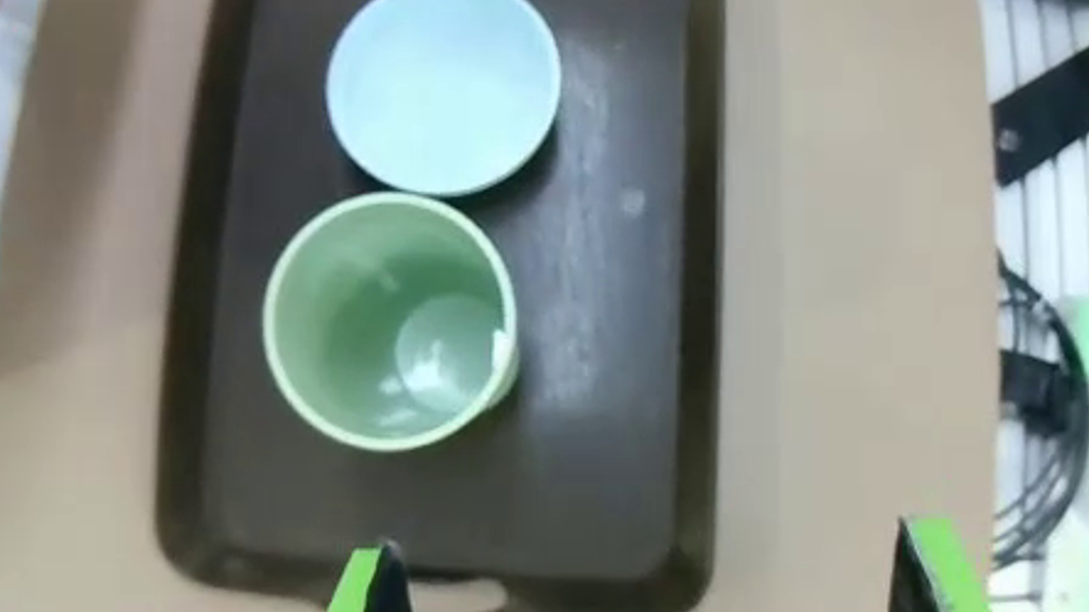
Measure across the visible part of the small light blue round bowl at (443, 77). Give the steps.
True size ≈ 11.5 cm
Edges: (325, 84), (559, 84)
Size in the image = 559 - 325 = 234 px
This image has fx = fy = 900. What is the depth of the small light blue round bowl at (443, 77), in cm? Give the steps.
Depth = focal length × true size / size in the image = 900 × 11.5 / 234 = 44.2 cm
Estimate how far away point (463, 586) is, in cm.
43.1
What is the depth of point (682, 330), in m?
0.454
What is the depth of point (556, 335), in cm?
45.4
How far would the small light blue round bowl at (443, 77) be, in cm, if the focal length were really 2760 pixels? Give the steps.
Depth = focal length × true size / size in the image = 2760 × 11.5 / 234 = 135.6 cm
